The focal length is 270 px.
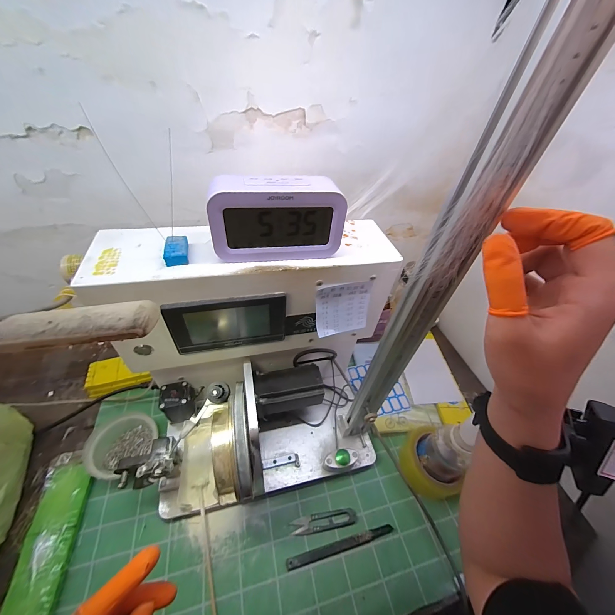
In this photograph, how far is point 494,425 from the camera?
234 mm

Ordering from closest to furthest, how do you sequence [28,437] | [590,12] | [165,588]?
[590,12] → [165,588] → [28,437]

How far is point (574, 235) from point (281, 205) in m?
0.220

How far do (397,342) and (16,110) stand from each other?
1.816ft

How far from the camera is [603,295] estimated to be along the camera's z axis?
160 millimetres

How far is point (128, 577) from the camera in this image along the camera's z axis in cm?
21.3

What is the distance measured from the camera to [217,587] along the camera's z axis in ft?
1.179

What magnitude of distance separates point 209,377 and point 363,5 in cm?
59.6

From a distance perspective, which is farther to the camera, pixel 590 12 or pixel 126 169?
pixel 126 169

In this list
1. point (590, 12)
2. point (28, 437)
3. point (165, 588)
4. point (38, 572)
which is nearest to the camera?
point (590, 12)

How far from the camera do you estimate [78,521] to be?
389 millimetres

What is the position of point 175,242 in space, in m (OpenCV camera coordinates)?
(-0.143, -0.070, 0.291)

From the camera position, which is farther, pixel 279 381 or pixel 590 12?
pixel 279 381

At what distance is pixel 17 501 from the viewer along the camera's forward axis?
0.398 metres

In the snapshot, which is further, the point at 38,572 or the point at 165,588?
the point at 38,572

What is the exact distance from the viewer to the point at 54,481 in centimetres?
41.8

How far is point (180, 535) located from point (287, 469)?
174 millimetres

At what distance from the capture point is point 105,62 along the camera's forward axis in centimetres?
33.7

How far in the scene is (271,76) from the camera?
1.291 feet

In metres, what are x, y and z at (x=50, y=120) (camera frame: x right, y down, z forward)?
(-0.347, -0.252, 0.363)

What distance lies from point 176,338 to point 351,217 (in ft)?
1.344

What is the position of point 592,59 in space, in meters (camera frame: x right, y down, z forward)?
(0.145, -0.126, 0.137)

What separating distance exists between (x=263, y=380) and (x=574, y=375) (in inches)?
14.71
